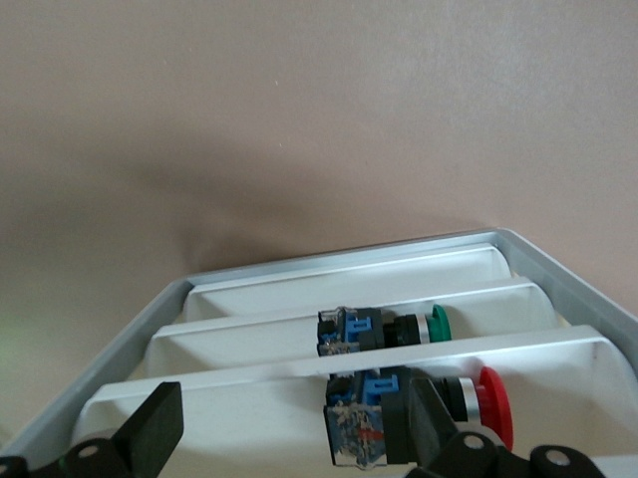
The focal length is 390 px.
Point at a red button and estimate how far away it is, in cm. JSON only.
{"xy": [488, 406], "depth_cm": 15.8}
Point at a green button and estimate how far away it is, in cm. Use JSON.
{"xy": [434, 327], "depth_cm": 22.0}
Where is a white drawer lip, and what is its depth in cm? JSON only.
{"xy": [230, 423], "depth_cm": 19.4}
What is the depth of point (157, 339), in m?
0.256
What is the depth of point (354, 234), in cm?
32.2
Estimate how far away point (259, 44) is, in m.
0.278
